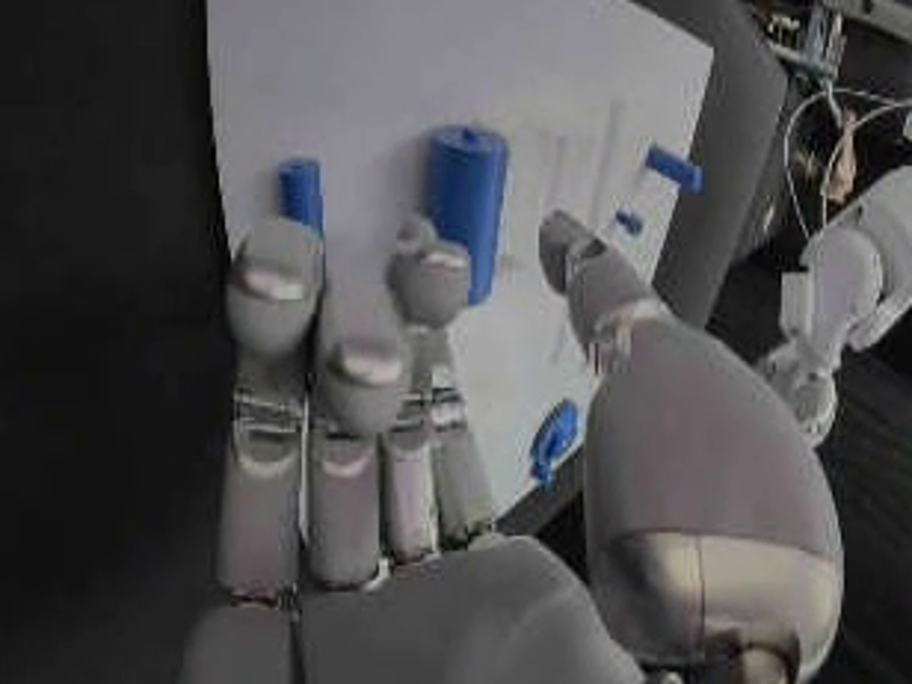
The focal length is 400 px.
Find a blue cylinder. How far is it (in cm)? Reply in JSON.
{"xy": [463, 167], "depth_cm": 14.3}
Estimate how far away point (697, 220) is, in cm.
45.7
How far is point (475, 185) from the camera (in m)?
0.15
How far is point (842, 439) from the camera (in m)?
1.35
